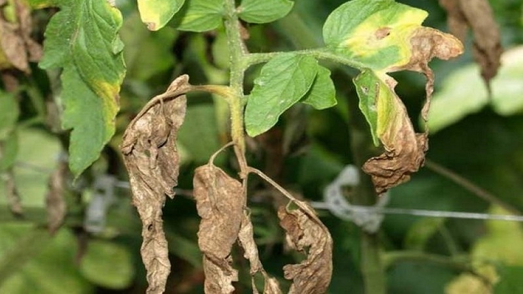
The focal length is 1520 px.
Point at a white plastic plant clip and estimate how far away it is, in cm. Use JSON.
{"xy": [348, 209], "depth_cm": 72.3}
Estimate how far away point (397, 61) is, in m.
0.470
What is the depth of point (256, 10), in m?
0.501
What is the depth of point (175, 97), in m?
0.462
